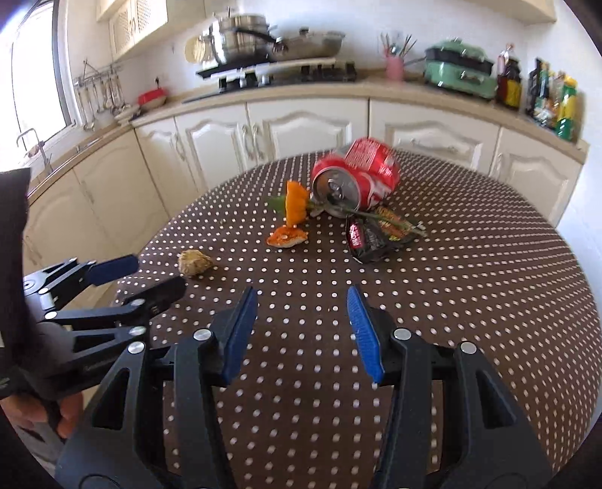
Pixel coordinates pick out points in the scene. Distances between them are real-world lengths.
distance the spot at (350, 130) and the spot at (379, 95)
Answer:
about 14.0 cm
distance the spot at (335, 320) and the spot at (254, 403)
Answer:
about 7.7 cm
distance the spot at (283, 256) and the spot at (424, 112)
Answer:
about 55.6 cm
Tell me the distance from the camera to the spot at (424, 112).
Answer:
about 47.6 cm
